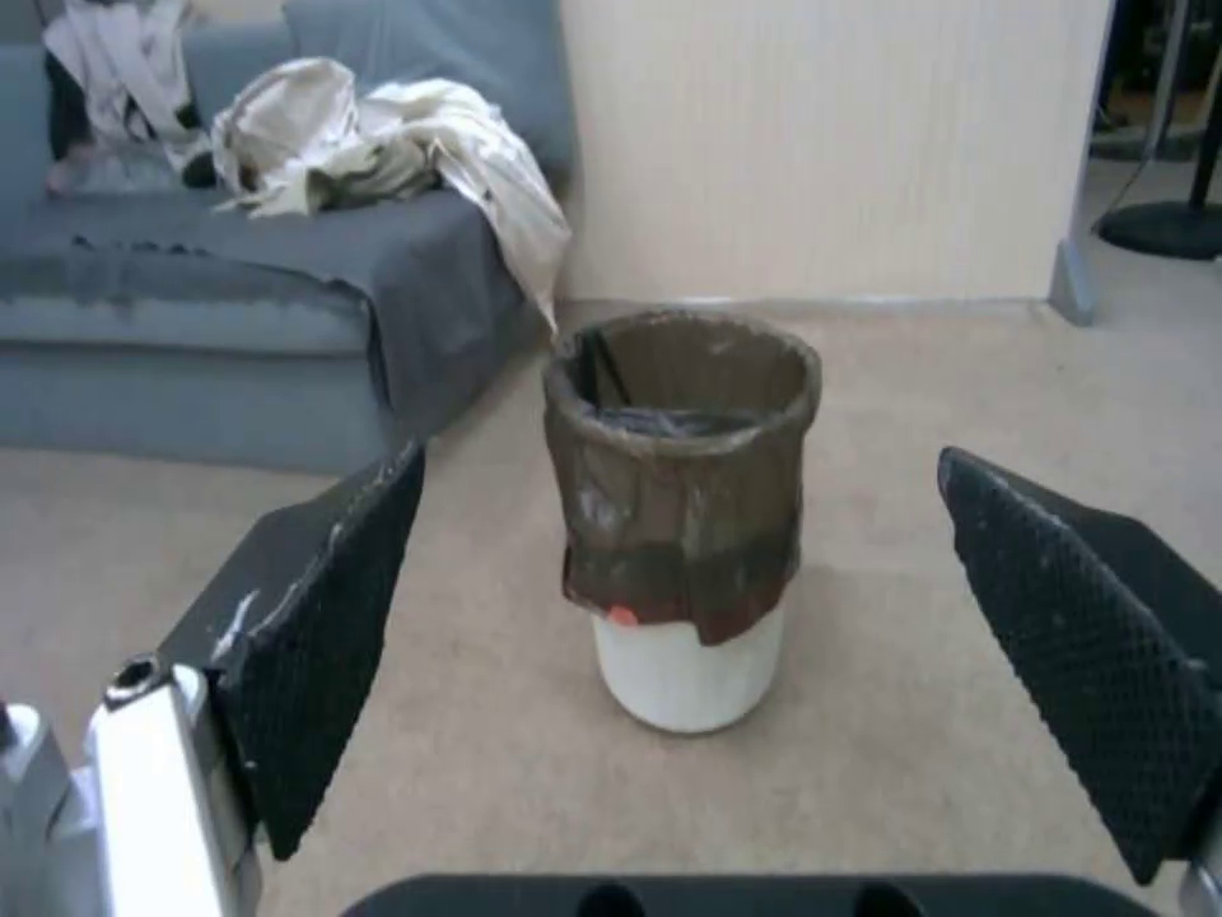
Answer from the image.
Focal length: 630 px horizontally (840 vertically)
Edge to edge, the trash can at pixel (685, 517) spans 209 millimetres.
